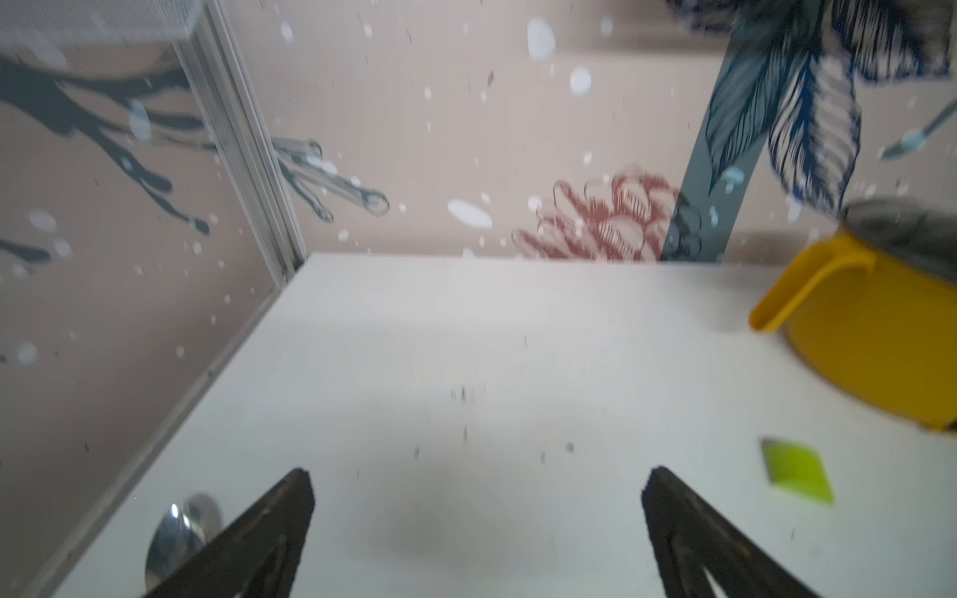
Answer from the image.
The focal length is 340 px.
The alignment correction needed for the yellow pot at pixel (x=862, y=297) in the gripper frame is 31.2 cm to the right and 3.8 cm down.
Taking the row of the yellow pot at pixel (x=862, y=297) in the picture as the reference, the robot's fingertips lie below it.
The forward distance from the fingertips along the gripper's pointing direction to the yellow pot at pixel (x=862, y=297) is 17.8 cm.
